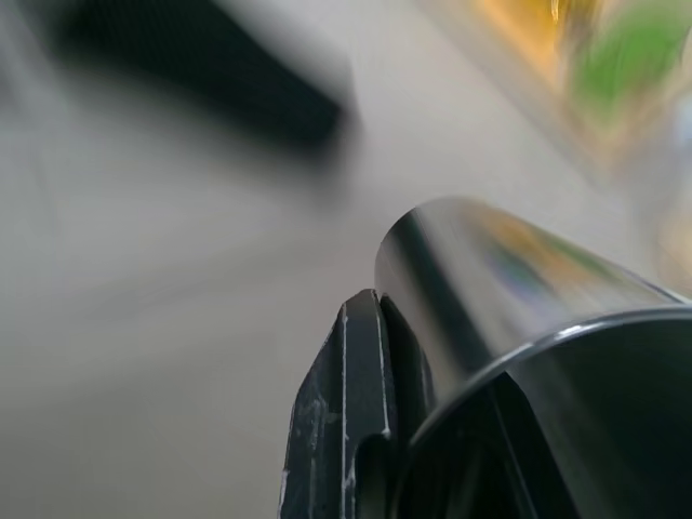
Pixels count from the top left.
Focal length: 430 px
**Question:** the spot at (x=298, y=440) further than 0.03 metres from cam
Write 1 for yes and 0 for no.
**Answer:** 1

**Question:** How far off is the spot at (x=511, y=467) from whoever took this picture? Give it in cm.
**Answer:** Along the camera's viewing axis, the spot at (x=511, y=467) is 5.8 centimetres out.

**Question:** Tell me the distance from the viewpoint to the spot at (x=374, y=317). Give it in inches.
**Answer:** Relative to the camera, the spot at (x=374, y=317) sits at a depth of 2.9 inches.

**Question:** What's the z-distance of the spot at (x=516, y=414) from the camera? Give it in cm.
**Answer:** The spot at (x=516, y=414) sits 6.2 centimetres from the camera.

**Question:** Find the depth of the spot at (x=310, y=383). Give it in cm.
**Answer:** From where the picture was taken, the spot at (x=310, y=383) is about 6.7 centimetres away.

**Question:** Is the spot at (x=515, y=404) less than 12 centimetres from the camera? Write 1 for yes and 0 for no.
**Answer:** 1

